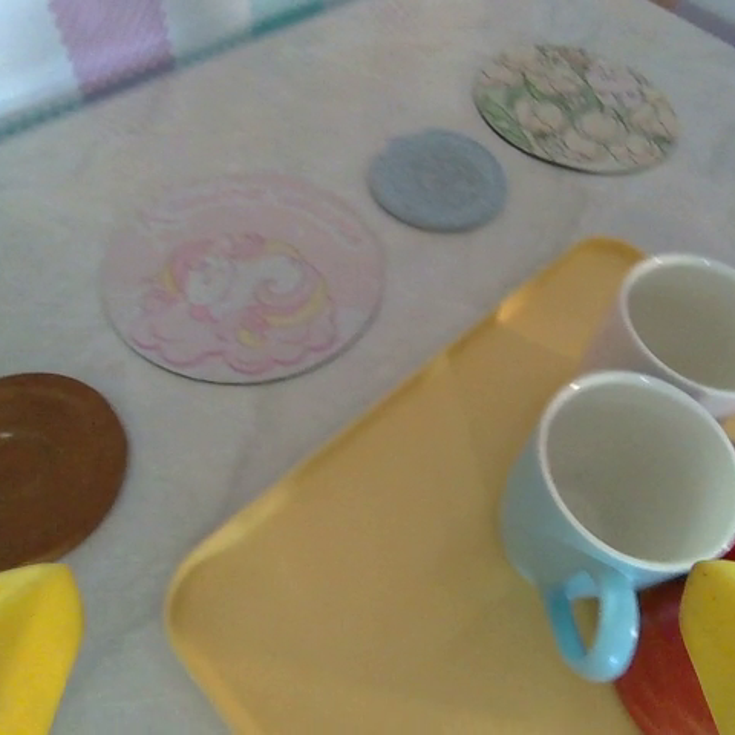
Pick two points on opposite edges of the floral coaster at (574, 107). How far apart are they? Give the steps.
Physical span ≈ 17.8 cm
Edges: (481, 72), (671, 147)
Span in the image = √((671 - 481)² + (147 - 72)²) = 204 px
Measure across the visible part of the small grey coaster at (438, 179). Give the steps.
Physical span ≈ 10.8 cm
Edges: (366, 180), (506, 180)
Span in the image = 506 - 366 = 140 px
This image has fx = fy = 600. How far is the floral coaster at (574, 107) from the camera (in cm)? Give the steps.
Depth = focal length · physical span / span in the image = 600 · 17.8 / 204 = 52.4 cm
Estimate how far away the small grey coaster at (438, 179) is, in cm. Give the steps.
Depth = focal length · physical span / span in the image = 600 · 10.8 / 140 = 46.3 cm
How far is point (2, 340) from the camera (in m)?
0.353
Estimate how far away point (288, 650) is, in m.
0.278
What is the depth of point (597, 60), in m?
0.571
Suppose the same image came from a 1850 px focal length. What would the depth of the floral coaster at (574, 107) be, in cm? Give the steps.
Depth = focal length · physical span / span in the image = 1850 · 17.8 / 204 = 161.4 cm
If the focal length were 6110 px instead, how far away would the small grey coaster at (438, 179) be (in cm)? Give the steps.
Depth = focal length · physical span / span in the image = 6110 · 10.8 / 140 = 471.3 cm
